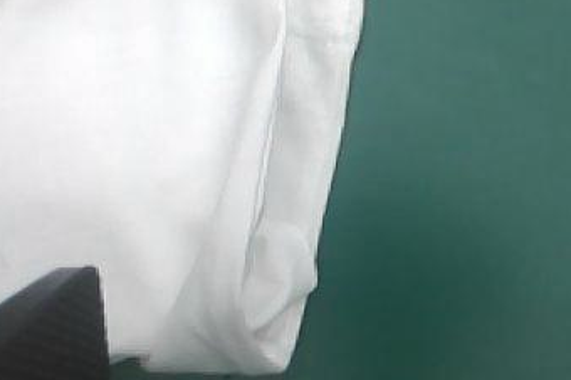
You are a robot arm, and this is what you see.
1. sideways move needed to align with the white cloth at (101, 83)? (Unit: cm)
9.5 centimeters left or so.
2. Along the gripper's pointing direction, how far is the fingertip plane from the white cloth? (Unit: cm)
About 15.0 centimeters along the axis.
